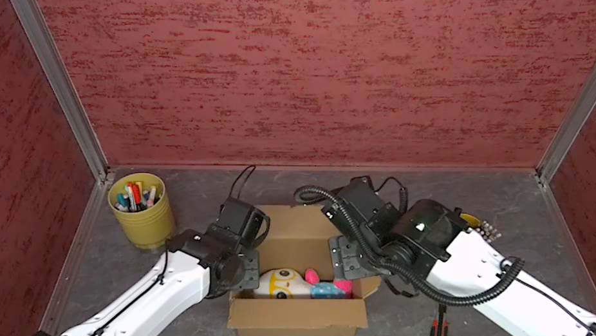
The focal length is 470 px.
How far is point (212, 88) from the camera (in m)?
1.062
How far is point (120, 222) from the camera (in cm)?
98.5
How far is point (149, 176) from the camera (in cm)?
100.5
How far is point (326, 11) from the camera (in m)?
0.921
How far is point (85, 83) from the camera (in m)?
1.065
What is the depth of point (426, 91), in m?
1.071
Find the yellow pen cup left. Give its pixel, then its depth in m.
(140, 200), 1.007 m
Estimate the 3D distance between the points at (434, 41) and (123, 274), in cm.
83.7
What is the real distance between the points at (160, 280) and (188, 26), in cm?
61.7
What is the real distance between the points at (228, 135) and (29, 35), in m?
0.463
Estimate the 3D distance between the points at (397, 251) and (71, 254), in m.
0.911
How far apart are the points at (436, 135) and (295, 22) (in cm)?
46.5
